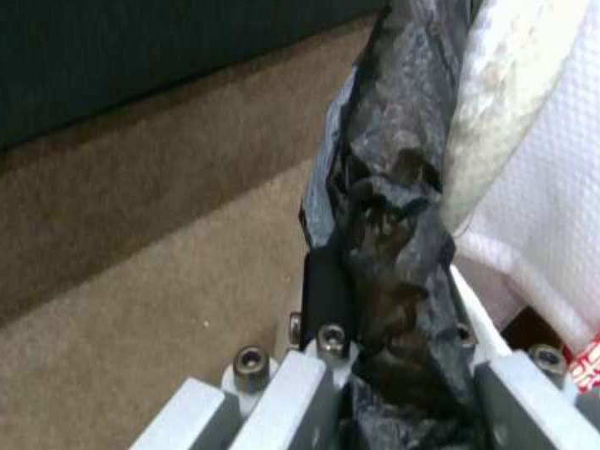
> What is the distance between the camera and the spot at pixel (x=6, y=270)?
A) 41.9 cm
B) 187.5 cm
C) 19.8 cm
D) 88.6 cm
A)
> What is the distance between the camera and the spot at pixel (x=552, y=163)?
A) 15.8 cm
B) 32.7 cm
A)
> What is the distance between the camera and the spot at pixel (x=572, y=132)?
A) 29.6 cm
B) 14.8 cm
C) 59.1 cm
B)
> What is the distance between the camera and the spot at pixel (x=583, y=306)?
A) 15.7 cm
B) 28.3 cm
A)
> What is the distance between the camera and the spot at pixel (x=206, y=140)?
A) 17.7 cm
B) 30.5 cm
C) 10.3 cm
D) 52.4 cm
D)
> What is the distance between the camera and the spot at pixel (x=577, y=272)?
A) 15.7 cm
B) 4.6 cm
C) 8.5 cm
A)
